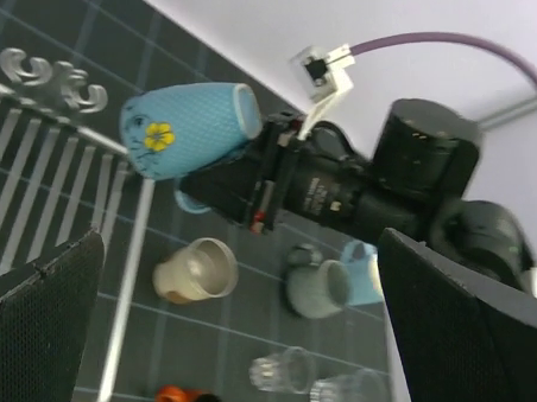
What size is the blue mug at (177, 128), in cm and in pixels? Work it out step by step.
Physical size: about 12.0 cm
Edge pixels: (126, 146), (257, 103)
Size in the image = sqrt((257 - 126)^2 + (146 - 103)^2) = 138 px
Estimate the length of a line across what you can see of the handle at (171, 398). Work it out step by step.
Physical size: about 3.6 cm
Edge pixels: (156, 398), (187, 398)
Size in the image = 187 - 156 = 31 px
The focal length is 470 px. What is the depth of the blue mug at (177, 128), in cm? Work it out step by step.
Distance = focal length * physical size / size in the image = 470 * 12.0 / 138 = 40.9 cm
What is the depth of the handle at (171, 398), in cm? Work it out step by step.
Distance = focal length * physical size / size in the image = 470 * 3.6 / 31 = 54.6 cm
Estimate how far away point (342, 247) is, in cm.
97.1
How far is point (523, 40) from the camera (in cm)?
88.5
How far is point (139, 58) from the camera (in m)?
0.755
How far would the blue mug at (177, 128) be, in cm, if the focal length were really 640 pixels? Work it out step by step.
Distance = focal length * physical size / size in the image = 640 * 12.0 / 138 = 55.7 cm
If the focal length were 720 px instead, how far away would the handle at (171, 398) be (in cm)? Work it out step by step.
Distance = focal length * physical size / size in the image = 720 * 3.6 / 31 = 83.6 cm
